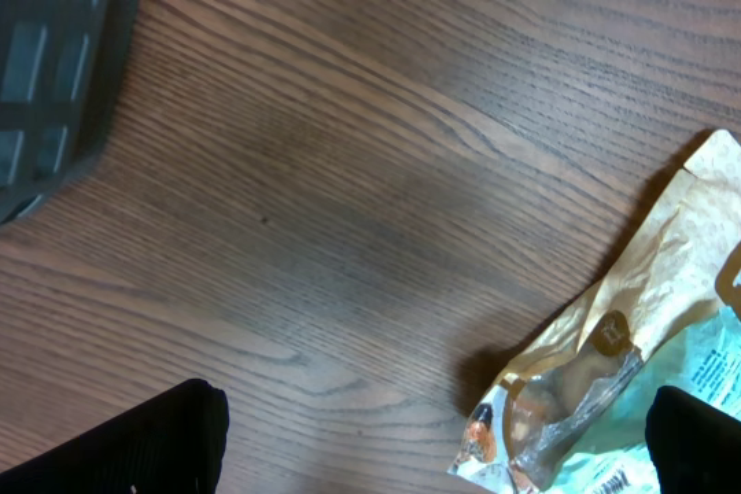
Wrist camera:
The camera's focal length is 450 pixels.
Seen from the camera, the teal packet at [710, 362] lies at a depth of 20 cm.
The lateral correction needed for the teal packet at [710, 362] is to the right.
